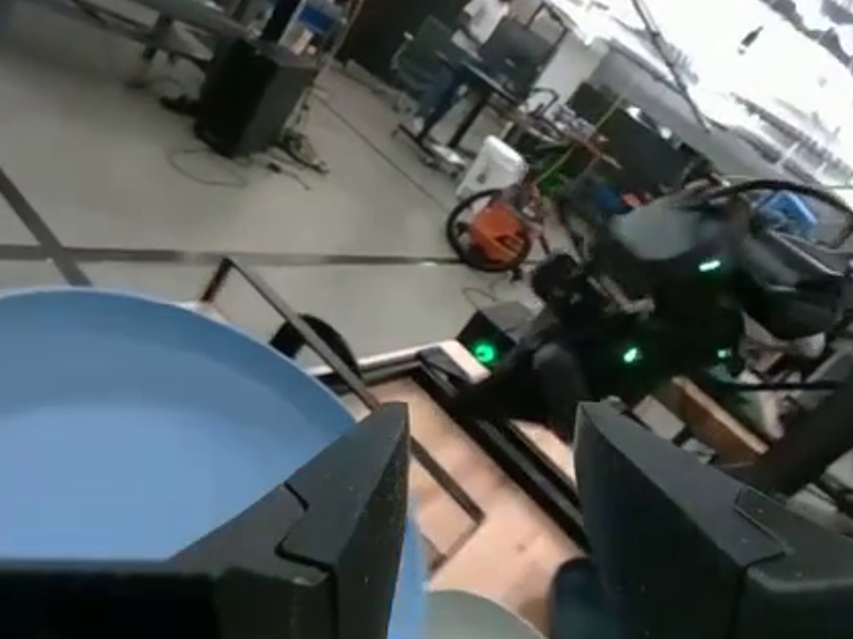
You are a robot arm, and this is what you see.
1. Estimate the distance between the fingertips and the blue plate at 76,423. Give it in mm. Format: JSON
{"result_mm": 191}
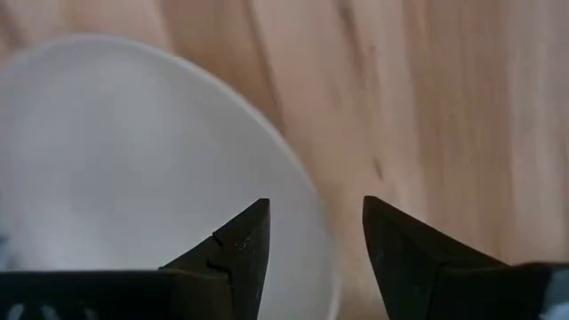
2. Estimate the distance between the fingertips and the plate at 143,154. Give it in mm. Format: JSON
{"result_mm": 115}
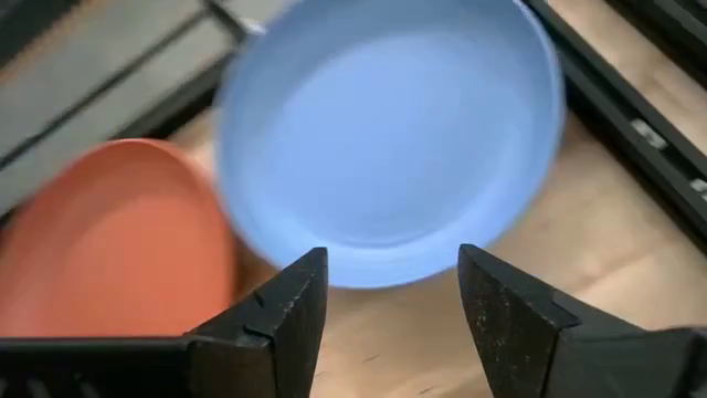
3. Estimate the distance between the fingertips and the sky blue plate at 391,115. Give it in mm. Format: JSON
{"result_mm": 142}
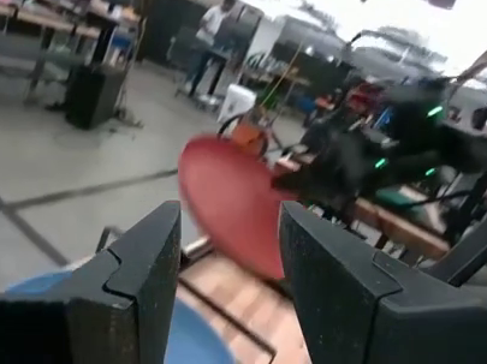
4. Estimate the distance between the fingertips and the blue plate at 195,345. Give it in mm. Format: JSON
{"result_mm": 244}
